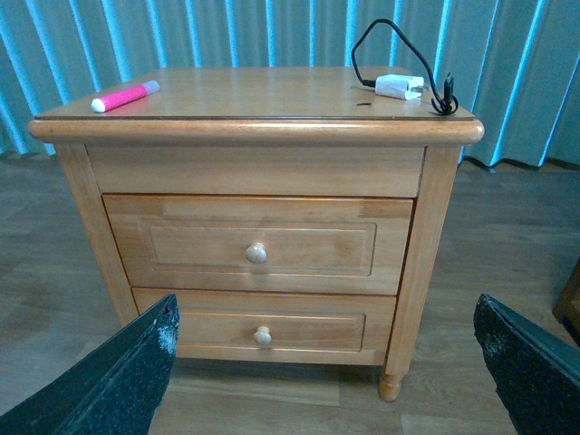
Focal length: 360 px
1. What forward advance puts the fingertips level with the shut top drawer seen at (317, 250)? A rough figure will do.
About 30 cm, forward only.
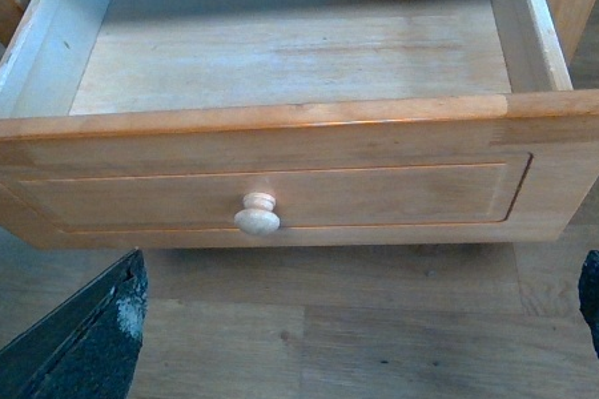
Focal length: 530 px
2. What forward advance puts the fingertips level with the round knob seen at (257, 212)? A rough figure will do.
About 16 cm, forward only.
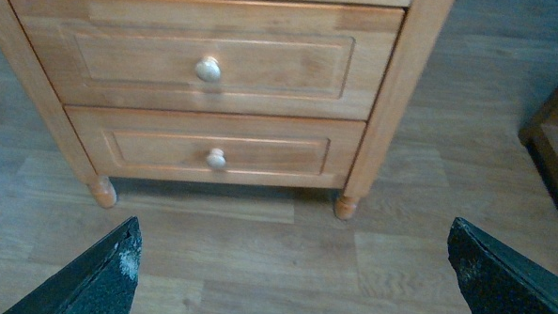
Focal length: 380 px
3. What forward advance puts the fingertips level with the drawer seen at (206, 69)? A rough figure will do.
About 29 cm, forward only.
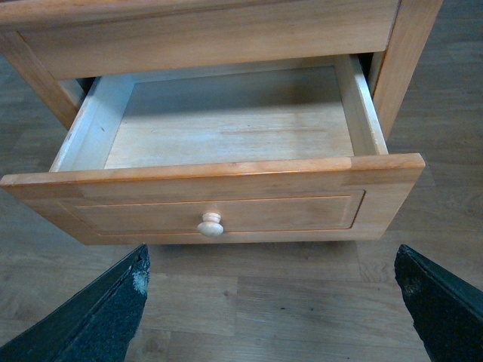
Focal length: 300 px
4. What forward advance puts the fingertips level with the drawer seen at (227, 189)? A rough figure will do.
About 15 cm, forward only.
